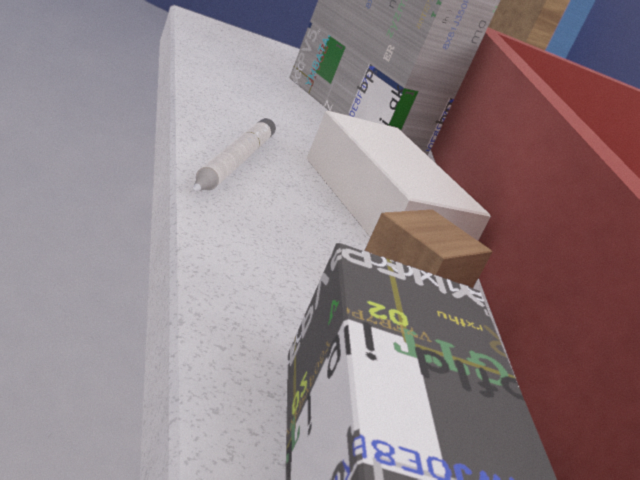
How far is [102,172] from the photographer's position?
6.536 ft

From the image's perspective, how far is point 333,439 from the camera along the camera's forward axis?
0.168m

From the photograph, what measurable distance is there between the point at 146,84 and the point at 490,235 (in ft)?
8.079

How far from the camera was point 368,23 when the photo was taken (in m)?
0.470

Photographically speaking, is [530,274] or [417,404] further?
[530,274]

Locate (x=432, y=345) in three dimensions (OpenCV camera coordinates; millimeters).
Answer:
(26, 25, 196)

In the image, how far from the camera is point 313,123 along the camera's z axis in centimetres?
46.1

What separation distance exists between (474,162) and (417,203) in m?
0.095

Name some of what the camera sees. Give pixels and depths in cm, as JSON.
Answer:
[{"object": "box", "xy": [387, 174], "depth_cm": 34.2}]

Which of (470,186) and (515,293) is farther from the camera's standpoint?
(470,186)

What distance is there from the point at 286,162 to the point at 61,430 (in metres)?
0.932

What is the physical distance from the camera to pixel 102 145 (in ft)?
6.992

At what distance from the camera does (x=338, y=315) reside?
198mm

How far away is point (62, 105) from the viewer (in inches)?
89.16

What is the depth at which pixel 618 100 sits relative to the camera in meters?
0.511

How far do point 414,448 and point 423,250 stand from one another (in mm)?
121

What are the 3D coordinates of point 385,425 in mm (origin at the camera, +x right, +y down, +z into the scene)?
(12, 35, 160)

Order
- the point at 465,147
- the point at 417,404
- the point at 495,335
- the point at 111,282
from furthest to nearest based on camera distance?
the point at 111,282 → the point at 465,147 → the point at 495,335 → the point at 417,404
